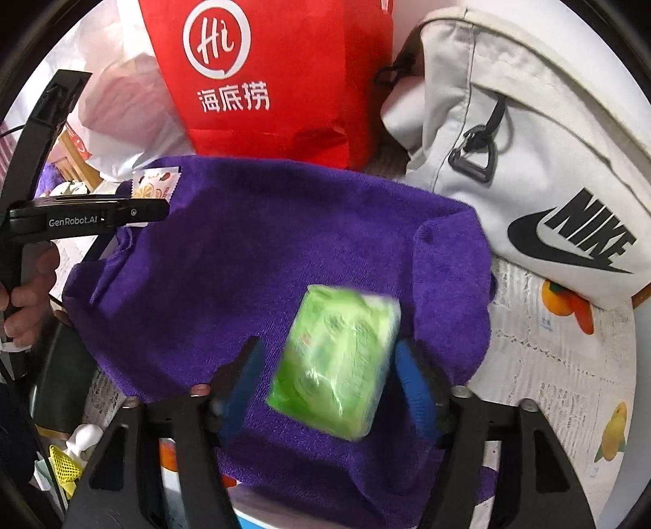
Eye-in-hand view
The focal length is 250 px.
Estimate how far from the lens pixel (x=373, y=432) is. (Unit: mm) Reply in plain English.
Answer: I'd say 114mm.
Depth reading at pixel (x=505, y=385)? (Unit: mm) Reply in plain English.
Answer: Roughly 130mm.
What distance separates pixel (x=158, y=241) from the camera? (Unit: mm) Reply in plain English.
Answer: Maybe 204mm.
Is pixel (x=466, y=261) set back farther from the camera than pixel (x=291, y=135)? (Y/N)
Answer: N
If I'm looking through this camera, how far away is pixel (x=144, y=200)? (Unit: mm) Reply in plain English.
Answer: Roughly 141mm.
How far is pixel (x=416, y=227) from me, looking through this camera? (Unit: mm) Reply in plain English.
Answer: It's roughly 170mm from the lens.
